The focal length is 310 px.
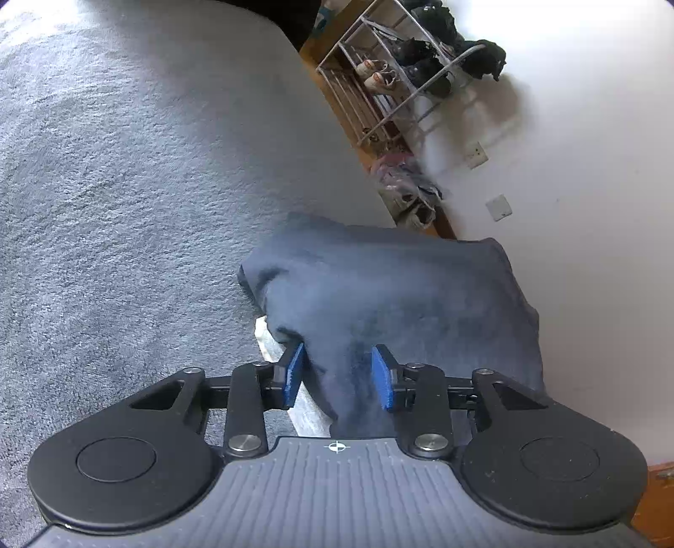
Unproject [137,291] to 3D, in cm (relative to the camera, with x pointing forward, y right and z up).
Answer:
(17.4, -13.1, -1.1)

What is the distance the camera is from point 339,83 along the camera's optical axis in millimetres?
1190

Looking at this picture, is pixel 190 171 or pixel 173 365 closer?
pixel 173 365

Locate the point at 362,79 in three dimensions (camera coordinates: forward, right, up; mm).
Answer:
(1016, 87, 735)

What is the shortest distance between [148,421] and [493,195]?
1237 millimetres

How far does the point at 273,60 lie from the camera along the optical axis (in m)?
0.33

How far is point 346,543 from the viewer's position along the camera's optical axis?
3.8 centimetres

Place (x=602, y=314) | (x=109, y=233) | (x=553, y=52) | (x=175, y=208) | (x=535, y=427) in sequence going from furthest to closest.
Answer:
(x=602, y=314), (x=553, y=52), (x=175, y=208), (x=109, y=233), (x=535, y=427)

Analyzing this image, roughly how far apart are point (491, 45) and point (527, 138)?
35.5 centimetres

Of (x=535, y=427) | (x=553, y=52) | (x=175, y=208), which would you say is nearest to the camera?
(x=535, y=427)

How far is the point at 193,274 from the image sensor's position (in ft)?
0.66

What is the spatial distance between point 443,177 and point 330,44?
777 millimetres

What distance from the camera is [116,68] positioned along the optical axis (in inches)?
7.60

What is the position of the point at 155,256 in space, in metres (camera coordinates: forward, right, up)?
(0.188, -0.126, 0.012)

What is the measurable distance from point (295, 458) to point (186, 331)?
0.16 meters

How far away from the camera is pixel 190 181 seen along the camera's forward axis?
0.22m

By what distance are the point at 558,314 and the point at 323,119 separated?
45.44 inches

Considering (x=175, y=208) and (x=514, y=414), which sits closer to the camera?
(x=514, y=414)

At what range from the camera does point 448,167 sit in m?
1.16

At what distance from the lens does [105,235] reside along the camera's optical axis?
0.17 m

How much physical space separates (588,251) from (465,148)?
2.004ft

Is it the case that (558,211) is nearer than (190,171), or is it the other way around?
(190,171)

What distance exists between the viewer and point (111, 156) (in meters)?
0.18
